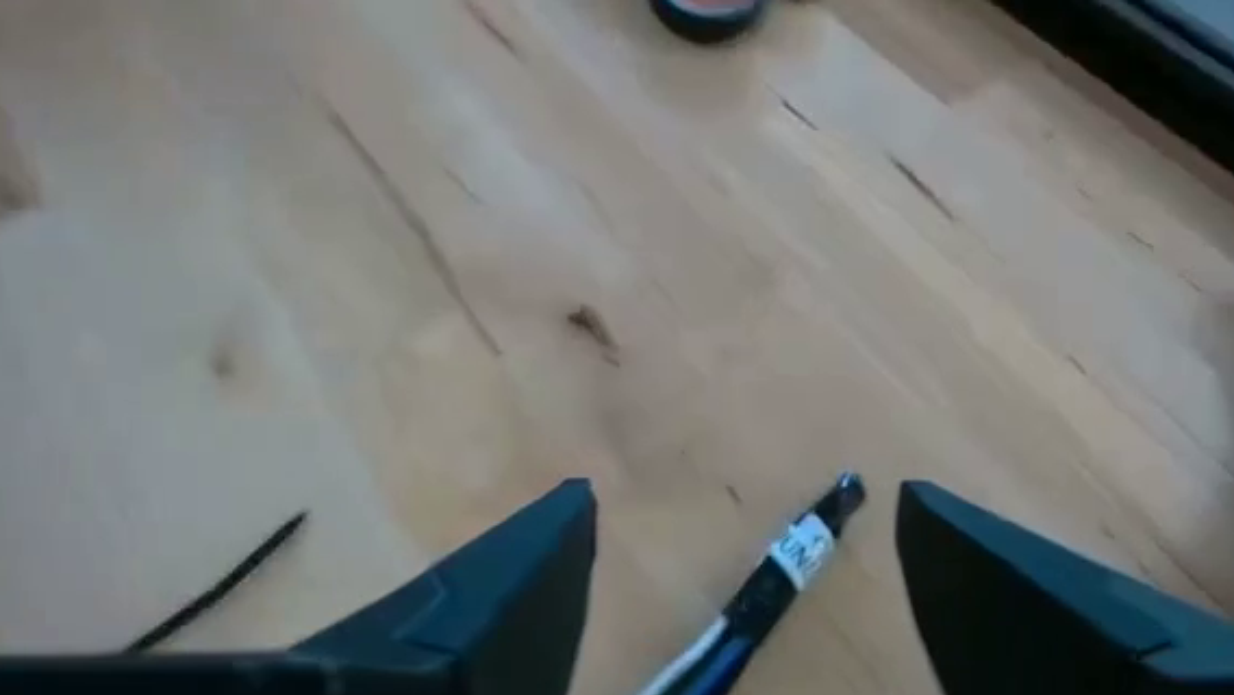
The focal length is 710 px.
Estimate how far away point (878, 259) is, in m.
0.21
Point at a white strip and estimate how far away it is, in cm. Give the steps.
Pixel: (802, 550)
Endpoints: (784, 569), (827, 526)
Span in the image = √((827 − 784)² + (569 − 526)²) = 61 px
True span ≈ 1.5 cm
Depth = focal length × true span ÷ span in the image = 710 × 1.5 ÷ 61 = 17.5 cm
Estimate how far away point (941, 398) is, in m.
0.20
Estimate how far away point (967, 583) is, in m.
0.08
